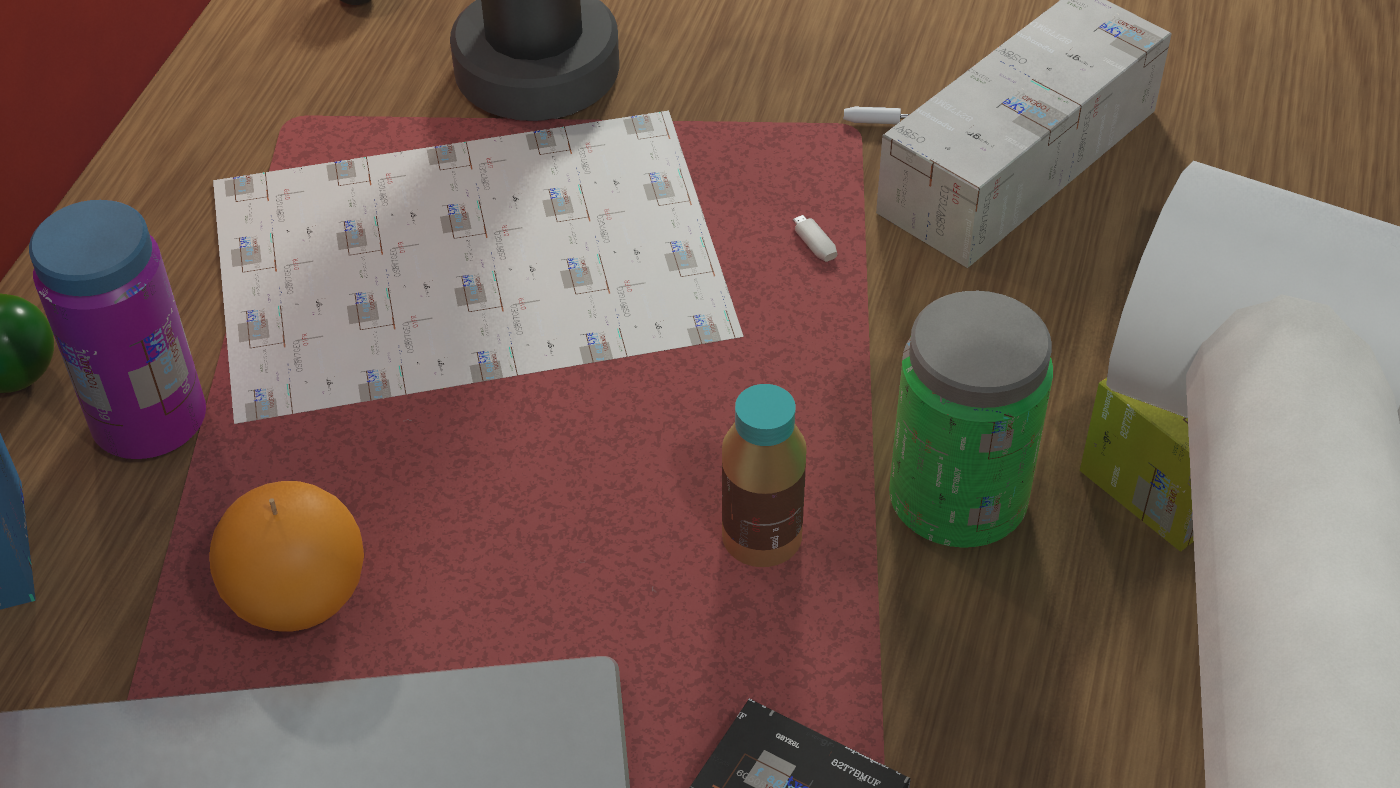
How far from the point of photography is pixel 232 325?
1.143 meters

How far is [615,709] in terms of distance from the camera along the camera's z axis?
3.119 ft

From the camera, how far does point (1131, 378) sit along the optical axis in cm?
70.3

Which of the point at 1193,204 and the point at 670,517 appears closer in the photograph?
the point at 1193,204

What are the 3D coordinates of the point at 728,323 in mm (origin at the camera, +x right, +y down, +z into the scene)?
(17, -42, 1141)

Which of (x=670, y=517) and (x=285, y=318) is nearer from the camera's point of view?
(x=670, y=517)

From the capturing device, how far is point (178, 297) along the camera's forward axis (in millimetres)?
1162

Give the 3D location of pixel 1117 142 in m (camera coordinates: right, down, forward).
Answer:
(0.271, -0.163, 1.249)

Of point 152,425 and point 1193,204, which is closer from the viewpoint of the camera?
point 1193,204

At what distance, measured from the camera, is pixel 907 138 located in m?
1.154

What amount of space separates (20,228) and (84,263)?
55.5cm

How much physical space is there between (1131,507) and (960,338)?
0.162 metres

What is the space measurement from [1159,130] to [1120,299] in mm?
161

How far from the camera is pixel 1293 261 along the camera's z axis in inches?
26.32

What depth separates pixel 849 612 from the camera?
1.002 m

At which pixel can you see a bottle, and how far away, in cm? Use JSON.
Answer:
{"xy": [763, 478], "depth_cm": 96.7}

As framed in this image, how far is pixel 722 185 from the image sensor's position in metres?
1.221

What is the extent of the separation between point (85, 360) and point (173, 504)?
0.319 feet
